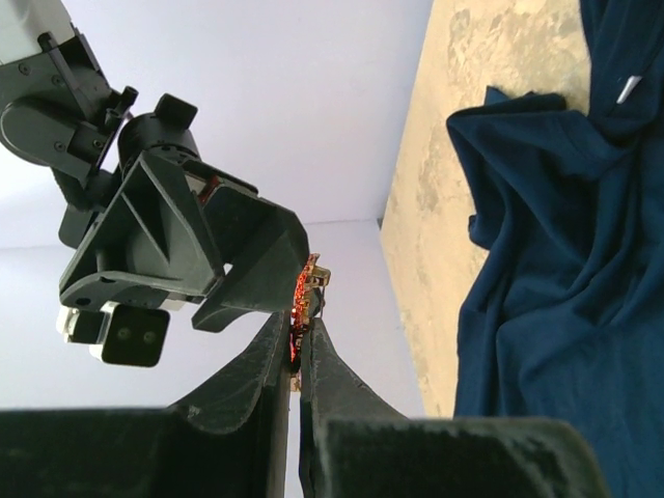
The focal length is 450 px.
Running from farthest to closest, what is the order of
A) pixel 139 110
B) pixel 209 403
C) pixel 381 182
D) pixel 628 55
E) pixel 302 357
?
pixel 381 182 → pixel 139 110 → pixel 628 55 → pixel 302 357 → pixel 209 403

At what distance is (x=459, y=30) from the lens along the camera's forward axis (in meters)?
0.523

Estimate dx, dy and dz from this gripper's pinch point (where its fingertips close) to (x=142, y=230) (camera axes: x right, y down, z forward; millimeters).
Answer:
(-88, -35, 83)

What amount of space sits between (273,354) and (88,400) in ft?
2.608

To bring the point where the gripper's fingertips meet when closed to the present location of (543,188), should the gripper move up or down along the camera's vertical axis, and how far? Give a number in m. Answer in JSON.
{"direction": "up", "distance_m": 0.066}

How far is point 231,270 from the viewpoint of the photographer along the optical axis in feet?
0.906

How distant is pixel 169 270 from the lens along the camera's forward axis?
0.202 m

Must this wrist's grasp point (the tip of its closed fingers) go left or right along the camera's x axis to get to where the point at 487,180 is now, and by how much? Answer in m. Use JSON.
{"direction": "right", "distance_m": 0.128}

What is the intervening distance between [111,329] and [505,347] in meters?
0.358

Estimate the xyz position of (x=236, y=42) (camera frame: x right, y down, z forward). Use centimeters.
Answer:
(-13.9, -29.9, 64.2)

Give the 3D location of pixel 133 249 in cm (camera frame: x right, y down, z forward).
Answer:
(-10.6, 0.0, 23.5)

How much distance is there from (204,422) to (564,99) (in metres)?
0.378

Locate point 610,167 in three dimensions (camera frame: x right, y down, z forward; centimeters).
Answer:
(17.6, -5.1, 28.4)

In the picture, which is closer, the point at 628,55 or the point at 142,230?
the point at 142,230

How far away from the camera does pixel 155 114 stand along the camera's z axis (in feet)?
1.041

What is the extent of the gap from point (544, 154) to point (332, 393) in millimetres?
273

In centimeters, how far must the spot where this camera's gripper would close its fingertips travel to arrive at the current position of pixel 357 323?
72.7

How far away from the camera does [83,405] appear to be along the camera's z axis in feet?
2.443

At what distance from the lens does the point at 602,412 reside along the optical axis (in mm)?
332

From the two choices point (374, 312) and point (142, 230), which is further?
point (374, 312)

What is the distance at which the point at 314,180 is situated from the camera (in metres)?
0.897

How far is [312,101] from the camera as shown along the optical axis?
2.436 feet

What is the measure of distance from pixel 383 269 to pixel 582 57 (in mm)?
643

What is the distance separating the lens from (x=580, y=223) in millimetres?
315

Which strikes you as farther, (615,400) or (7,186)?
(7,186)

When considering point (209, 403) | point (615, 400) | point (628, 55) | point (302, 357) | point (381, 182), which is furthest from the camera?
point (381, 182)

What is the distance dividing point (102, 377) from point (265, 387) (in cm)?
81.8
